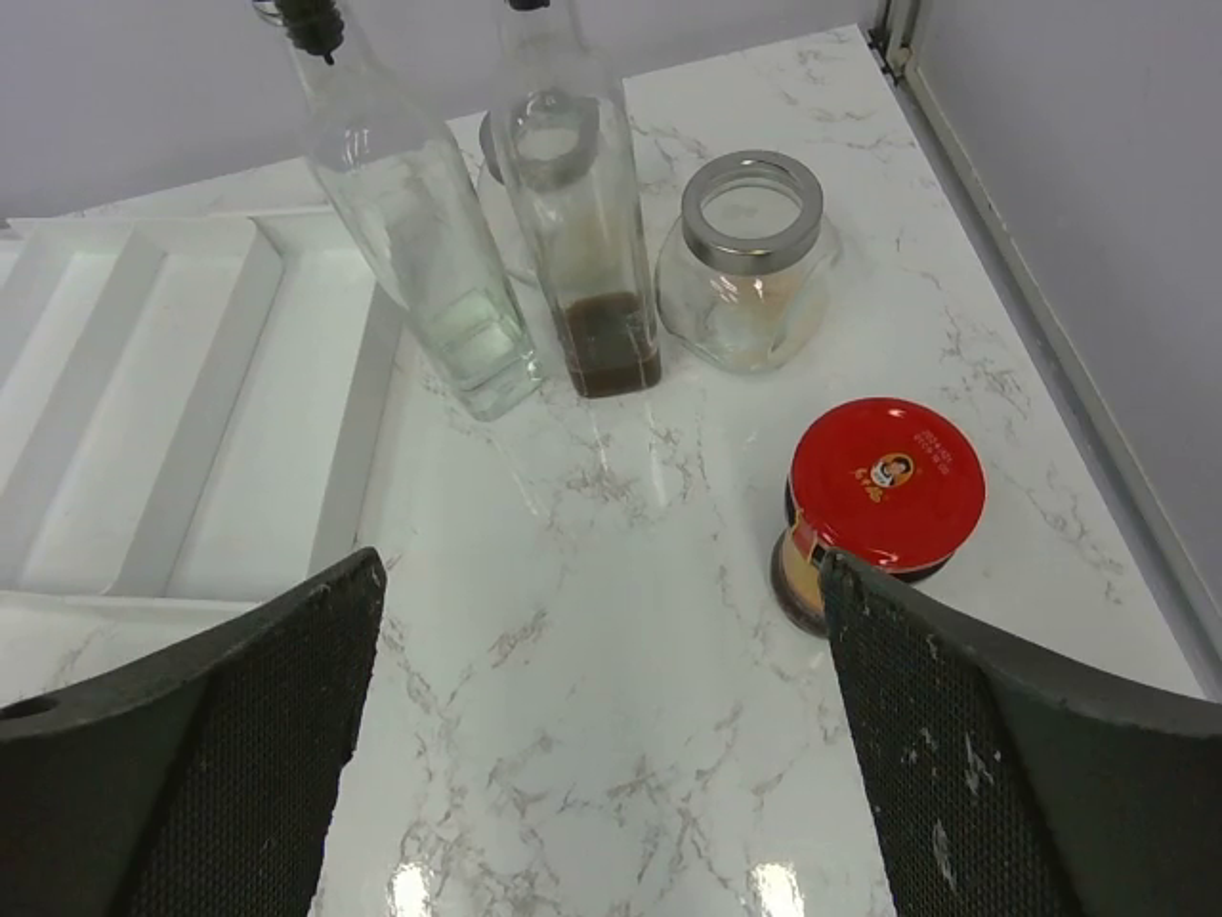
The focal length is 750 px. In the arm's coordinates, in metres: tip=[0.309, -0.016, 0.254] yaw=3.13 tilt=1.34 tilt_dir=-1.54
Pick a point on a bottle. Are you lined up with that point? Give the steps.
Bottle: at (562, 132)
Spot straight below the gripper: (674, 726)
Gap right in the image ≈ -0.022 m
Gap up in the image ≈ 0.193 m
Image right, in the arm's axes = (cos(yaw), sin(yaw)) = (cos(3.13), sin(3.13)) = (-1.000, 0.012)
Image up, in the arm's axes = (-sin(yaw), cos(yaw)) = (-0.012, -1.000)
Move = gap right · image right + gap up · image up = -0.022 · (-1.000, 0.012) + 0.193 · (-0.012, -1.000) = (0.020, -0.193) m
Goal = tip + move = (0.309, -0.016) + (0.020, -0.193) = (0.329, -0.209) m
Length of the move = √(0.020² + (-0.193)²) = 0.194 m
Lined up (within 0.02 m)? 0.194 ≥ 0.02, so no
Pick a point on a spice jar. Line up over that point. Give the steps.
Spice jar: at (749, 256)
Spot straight below the gripper: (674, 726)
Gap right in the image ≈ 0.052 m
Gap up in the image ≈ 0.200 m
Image right, in the arm's axes = (cos(yaw), sin(yaw)) = (cos(3.13), sin(3.13)) = (-1.000, 0.012)
Image up, in the arm's axes = (-sin(yaw), cos(yaw)) = (-0.012, -1.000)
Move = gap right · image right + gap up · image up = 0.052 · (-1.000, 0.012) + 0.200 · (-0.012, -1.000) = (-0.054, -0.199) m
Goal = tip + move = (0.309, -0.016) + (-0.054, -0.199) = (0.255, -0.215) m
Length of the move = √((-0.054)² + (-0.199)²) = 0.206 m
Lined up already (within 0.02 m)? 0.206 ≥ 0.02, so no
